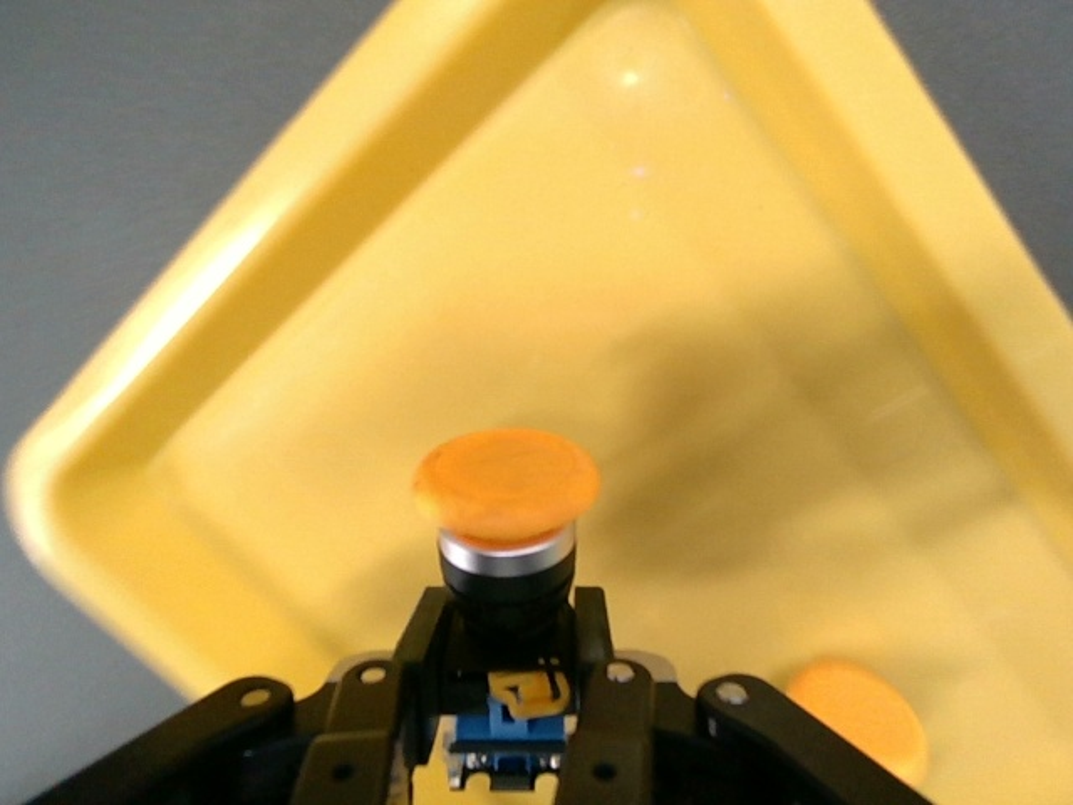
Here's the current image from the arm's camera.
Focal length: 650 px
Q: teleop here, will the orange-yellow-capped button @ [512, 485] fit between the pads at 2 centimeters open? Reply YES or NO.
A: NO.
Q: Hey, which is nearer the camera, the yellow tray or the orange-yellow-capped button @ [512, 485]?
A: It looks like the orange-yellow-capped button is nearer.
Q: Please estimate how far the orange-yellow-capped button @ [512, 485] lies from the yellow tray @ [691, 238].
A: Around 8.2 centimeters.
